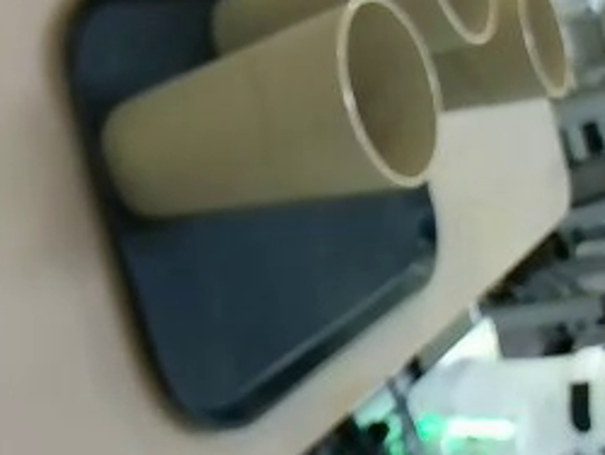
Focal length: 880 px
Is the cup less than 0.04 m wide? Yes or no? No
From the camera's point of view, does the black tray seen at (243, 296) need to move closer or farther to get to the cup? closer
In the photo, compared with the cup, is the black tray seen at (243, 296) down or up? down
